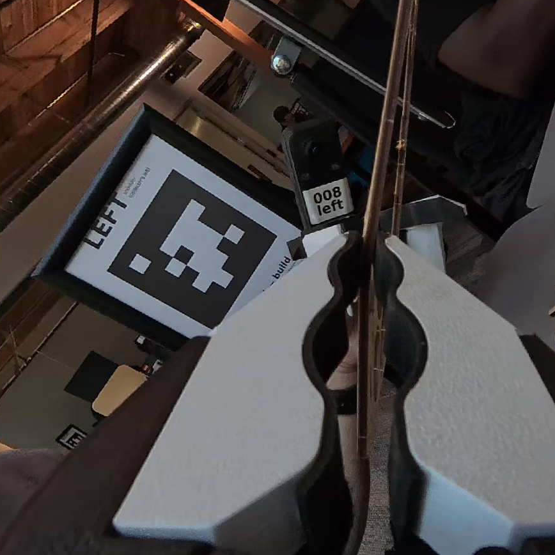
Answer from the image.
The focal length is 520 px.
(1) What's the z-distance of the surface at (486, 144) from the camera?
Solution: Around 548 millimeters.
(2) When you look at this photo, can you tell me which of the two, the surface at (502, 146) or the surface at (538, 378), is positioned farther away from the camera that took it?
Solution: It would be the surface at (502, 146).
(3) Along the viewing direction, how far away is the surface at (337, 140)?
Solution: Estimated at 410 millimeters.
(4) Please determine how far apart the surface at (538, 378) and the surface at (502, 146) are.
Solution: About 546 millimeters, straight-line.
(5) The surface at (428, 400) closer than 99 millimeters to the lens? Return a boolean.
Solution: True
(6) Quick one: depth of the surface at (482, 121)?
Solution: The depth is 585 millimeters.
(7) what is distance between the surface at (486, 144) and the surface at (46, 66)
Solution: Around 5706 millimeters.
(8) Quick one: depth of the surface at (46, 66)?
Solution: About 5422 millimeters from the camera.
